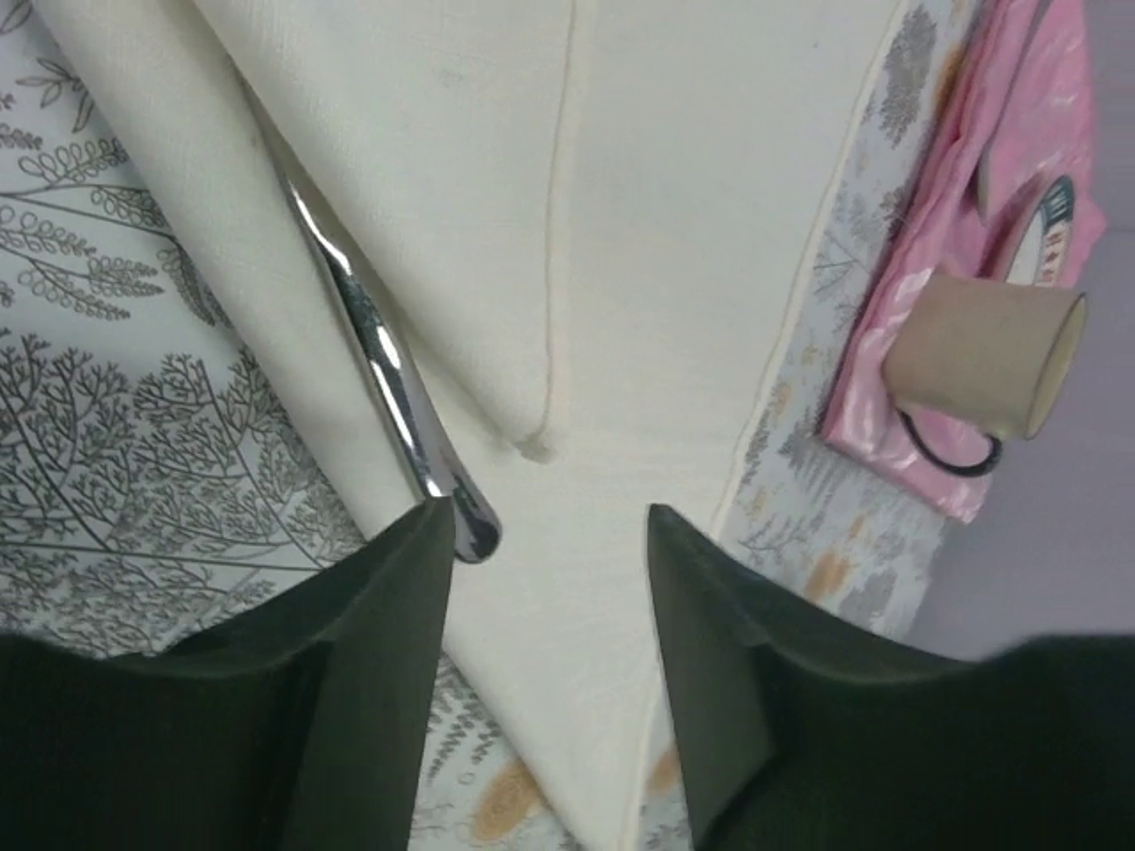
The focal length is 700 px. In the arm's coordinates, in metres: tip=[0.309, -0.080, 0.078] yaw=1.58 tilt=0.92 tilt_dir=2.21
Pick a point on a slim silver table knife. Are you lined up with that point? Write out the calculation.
Slim silver table knife: at (438, 474)
Where the gripper would land if lowered vertically: (398, 445)
Error right in the image ≈ 0.012 m
Error up in the image ≈ -0.012 m
Image right, in the arm's axes = (cos(yaw), sin(yaw)) = (cos(1.58), sin(1.58)) = (-0.009, 1.000)
Image up, in the arm's axes = (-sin(yaw), cos(yaw)) = (-1.000, -0.009)
Move = error right × image right + error up × image up = 0.012 × (-0.009, 1.000) + (-0.012) × (-1.000, -0.009) = (0.012, 0.012) m
Goal = tip + move = (0.309, -0.080) + (0.012, 0.012) = (0.321, -0.068) m
Length of the move = √(0.012² + 0.012²) = 0.017 m
Lined up (within 0.02 m)? 0.017 < 0.02, so yes
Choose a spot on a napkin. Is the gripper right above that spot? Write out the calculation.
Napkin: at (586, 187)
Where the gripper would land if lowered vertically: (398, 445)
Error right in the image ≈ 0.072 m
Error up in the image ≈ 0.062 m
Image right, in the arm's axes = (cos(yaw), sin(yaw)) = (cos(1.58), sin(1.58)) = (-0.009, 1.000)
Image up, in the arm's axes = (-sin(yaw), cos(yaw)) = (-1.000, -0.009)
Move = error right × image right + error up × image up = 0.072 × (-0.009, 1.000) + 0.062 × (-1.000, -0.009) = (-0.063, 0.071) m
Goal = tip + move = (0.309, -0.080) + (-0.063, 0.071) = (0.246, -0.009) m
Length of the move = √((-0.063)² + 0.071²) = 0.095 m
Lined up (within 0.02 m)? 0.095 ≥ 0.02, so no
